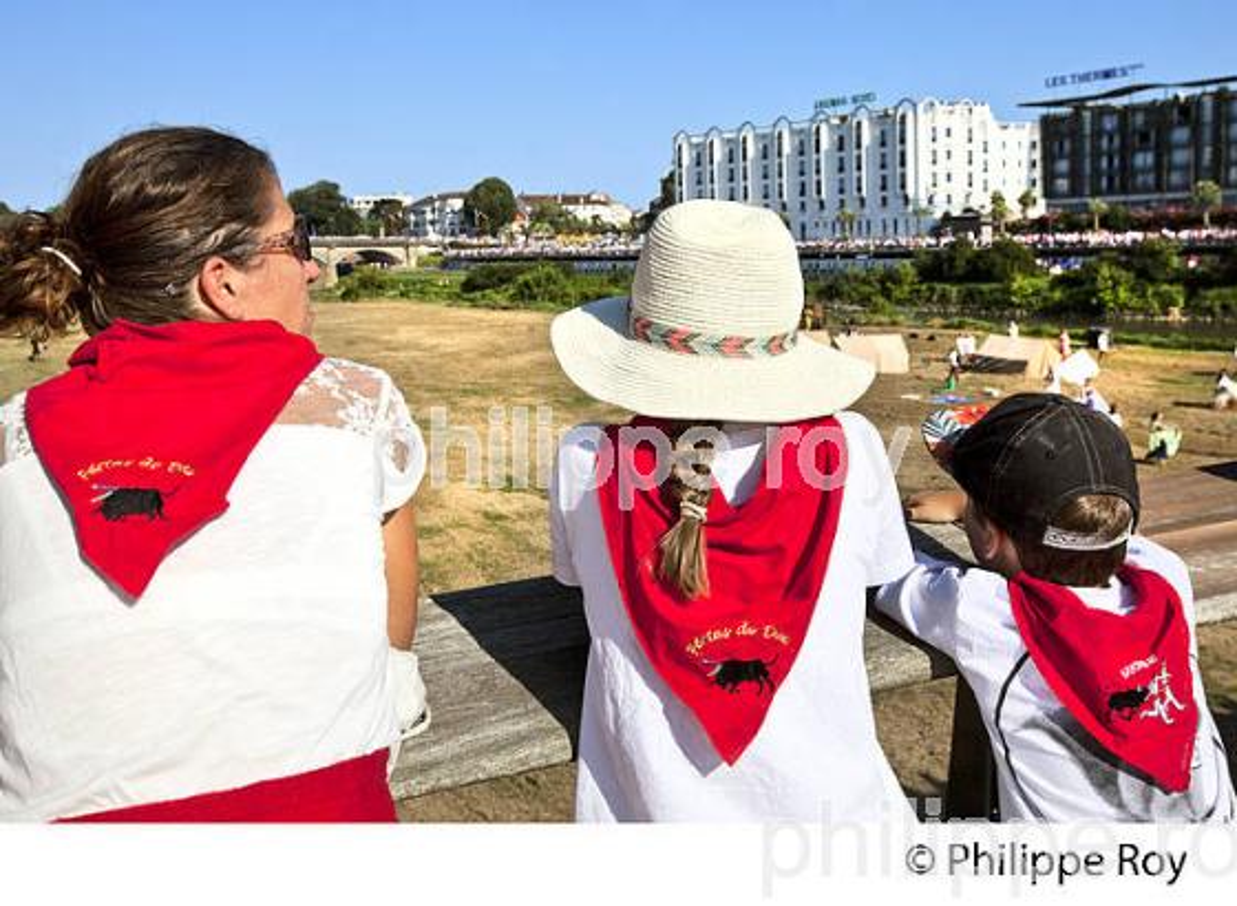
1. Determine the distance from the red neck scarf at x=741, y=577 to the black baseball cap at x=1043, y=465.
0.39m
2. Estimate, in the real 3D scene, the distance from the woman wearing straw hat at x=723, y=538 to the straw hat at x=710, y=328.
0.26m
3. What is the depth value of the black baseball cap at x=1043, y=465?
2.16m
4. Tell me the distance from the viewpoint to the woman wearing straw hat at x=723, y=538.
2.07m
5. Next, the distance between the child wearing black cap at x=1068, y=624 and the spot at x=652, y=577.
0.49m
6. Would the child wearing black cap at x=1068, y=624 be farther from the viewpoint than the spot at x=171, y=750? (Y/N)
Y
